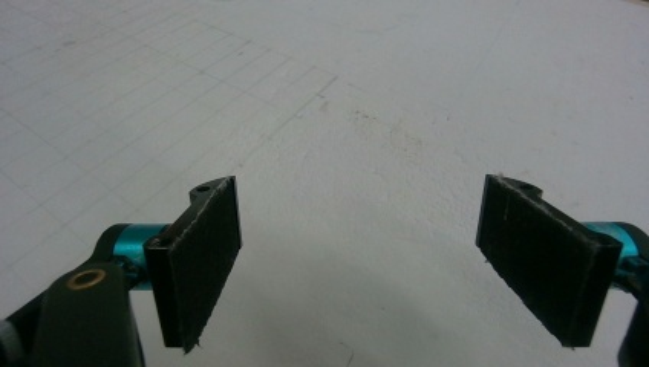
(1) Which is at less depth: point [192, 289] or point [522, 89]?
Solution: point [192, 289]
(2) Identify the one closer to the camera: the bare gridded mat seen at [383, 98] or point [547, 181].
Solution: point [547, 181]
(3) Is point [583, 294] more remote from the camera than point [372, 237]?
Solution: no
